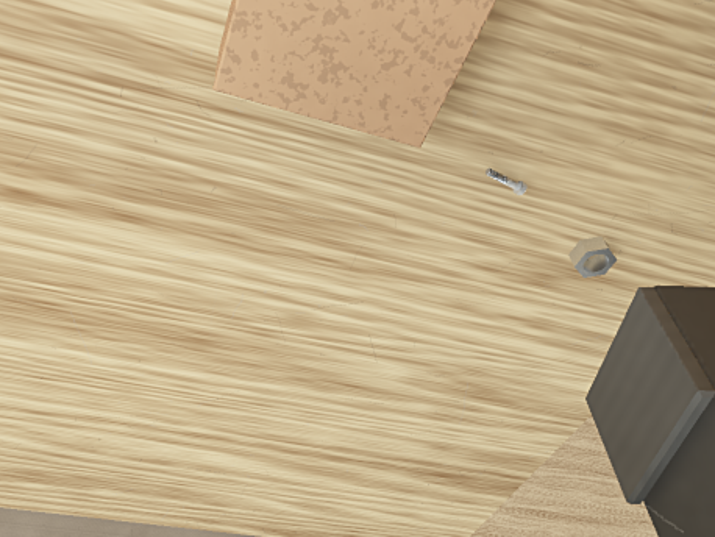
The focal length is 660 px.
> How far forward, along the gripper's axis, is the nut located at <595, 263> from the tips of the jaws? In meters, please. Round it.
~0.17 meters.
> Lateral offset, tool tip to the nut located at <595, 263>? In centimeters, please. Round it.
Right by 13 centimeters.
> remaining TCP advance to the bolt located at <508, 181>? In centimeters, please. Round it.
~16 centimeters.
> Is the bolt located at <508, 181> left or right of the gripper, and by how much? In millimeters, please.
Right by 82 millimeters.
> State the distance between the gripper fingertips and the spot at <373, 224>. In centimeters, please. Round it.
~20 centimeters.
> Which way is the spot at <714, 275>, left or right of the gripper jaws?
Right.
